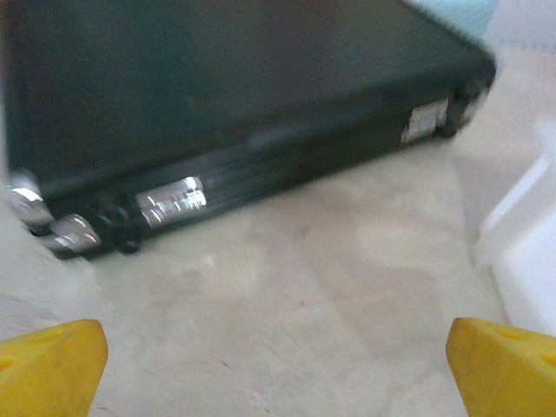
what's the real distance the black flat case at 217,104 to the spot at pixel 69,157 7.3 centimetres
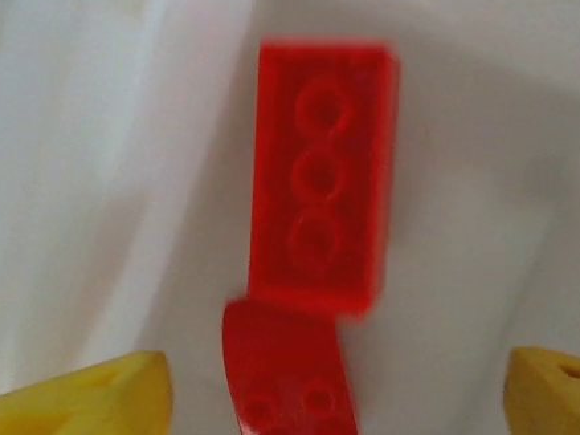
what's the real distance the shorter red brick at 290,413 to the spot at pixel 216,275 4.4 centimetres
